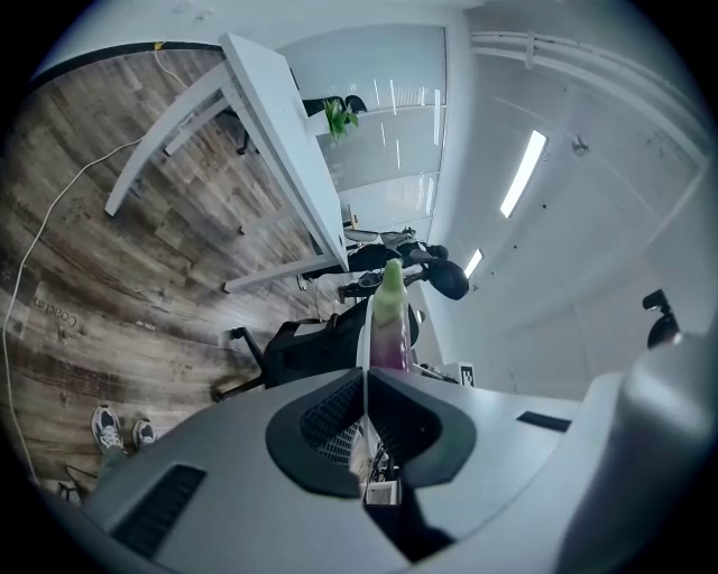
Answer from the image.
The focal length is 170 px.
**I want the one farther from the camera, the eggplant @ (390, 324) or the spot at pixel (390, 381). Answer in JSON.**
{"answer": "eggplant @ (390, 324)"}

**Estimate depth: the spot at pixel (462, 331). (Unit: centimeters) Answer in JSON.**
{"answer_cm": 431}

**camera to the spot at pixel (259, 211) distance pls
(Unit: centimeters) Answer in JSON.**
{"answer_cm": 135}

**Depth check: is the spot at pixel (310, 183) in front of the spot at pixel (434, 327) from the camera's point of view? Answer in JSON.**
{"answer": true}

**depth from camera for the spot at pixel (404, 197)
(Unit: centimeters) Answer in JSON.**
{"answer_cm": 293}

**I want to know how far the eggplant @ (390, 324) is from the spot at pixel (310, 183). (Unit: centimeters) Answer in JSON.**
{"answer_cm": 55}

